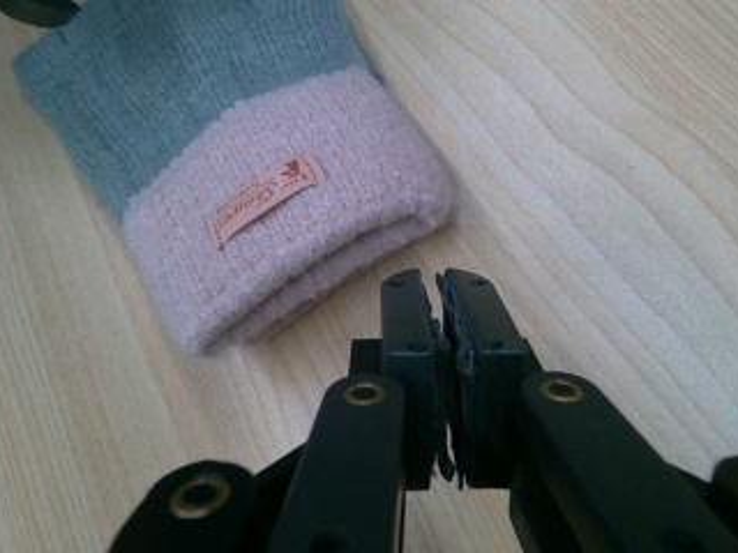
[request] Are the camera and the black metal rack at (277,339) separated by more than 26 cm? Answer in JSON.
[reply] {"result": null}
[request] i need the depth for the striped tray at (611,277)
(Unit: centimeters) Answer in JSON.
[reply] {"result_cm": null}
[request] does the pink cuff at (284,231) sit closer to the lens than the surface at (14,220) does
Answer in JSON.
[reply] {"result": true}
